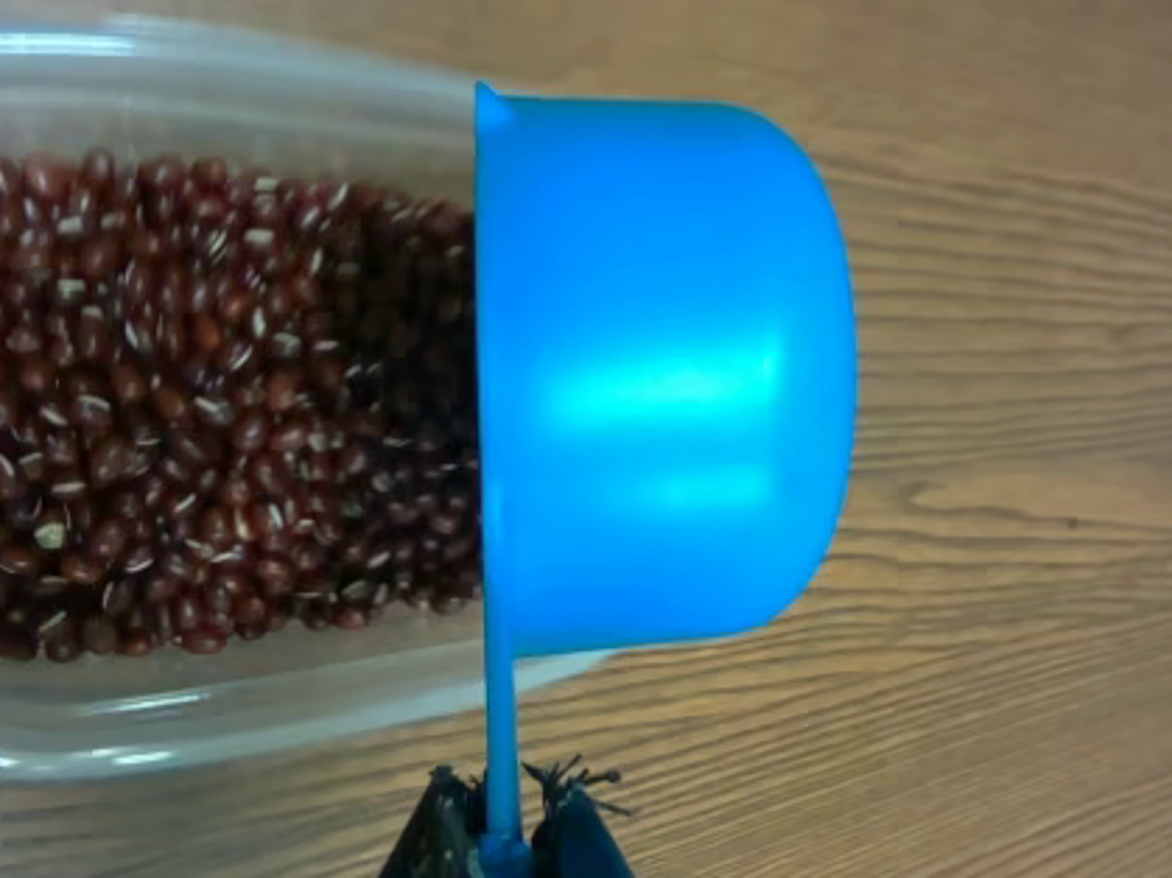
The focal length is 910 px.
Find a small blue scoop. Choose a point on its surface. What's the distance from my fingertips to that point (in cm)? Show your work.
Where the fingertips would meet: at (530, 833), depth ≈ 9.5 cm
Small blue scoop: at (667, 331), depth ≈ 10.0 cm
Ahead = object depth - fingertip depth = 10.0 - 9.5 = 0.5 cm
Right of the fingertips ≈ 1.5 cm
Down from the fingertips ≈ -5.3 cm
Straight-line distance = √(ahead² + right² + down²) = √(0.5² + 1.5² + (-5.3)²) = 5.5 cm
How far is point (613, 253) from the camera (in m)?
0.101
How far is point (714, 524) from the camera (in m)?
0.104
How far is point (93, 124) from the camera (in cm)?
14.5
